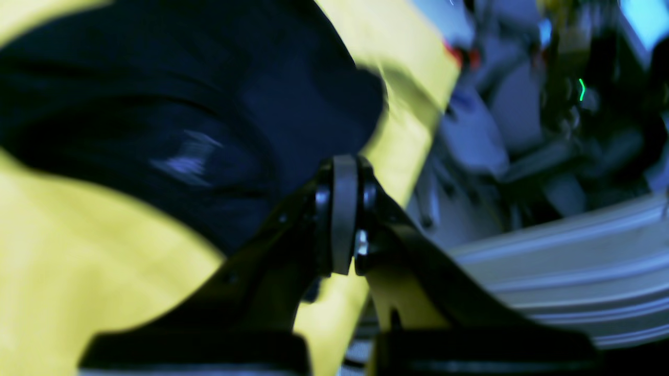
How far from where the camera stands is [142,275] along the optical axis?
0.152m

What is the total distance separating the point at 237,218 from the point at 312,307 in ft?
0.259

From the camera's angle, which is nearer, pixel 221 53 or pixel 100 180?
pixel 100 180

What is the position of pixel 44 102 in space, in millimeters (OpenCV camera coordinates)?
(-175, -53, 164)

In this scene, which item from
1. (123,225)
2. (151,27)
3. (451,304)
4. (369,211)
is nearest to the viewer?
(451,304)

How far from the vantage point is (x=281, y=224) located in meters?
0.084

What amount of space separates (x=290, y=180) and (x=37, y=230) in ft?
0.475

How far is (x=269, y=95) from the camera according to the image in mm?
249

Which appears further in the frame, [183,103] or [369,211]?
[183,103]

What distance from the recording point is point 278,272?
0.074m

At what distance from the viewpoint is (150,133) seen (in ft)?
0.613

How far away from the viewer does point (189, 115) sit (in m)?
0.203

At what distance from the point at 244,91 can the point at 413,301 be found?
224 millimetres

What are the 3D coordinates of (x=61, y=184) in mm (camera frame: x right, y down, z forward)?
(-149, -4, 149)

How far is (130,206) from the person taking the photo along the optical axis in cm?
16.1

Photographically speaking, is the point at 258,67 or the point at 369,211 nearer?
the point at 369,211

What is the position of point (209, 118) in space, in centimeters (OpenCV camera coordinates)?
(-9.7, -5.4, 21.0)

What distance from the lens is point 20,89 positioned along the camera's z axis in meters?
0.162

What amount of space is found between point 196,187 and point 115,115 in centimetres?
6.7

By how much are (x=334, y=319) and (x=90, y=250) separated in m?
0.145

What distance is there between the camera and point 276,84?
0.256 m

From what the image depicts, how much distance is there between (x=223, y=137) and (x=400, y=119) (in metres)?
0.197

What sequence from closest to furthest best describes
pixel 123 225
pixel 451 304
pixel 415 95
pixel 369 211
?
pixel 451 304, pixel 369 211, pixel 123 225, pixel 415 95
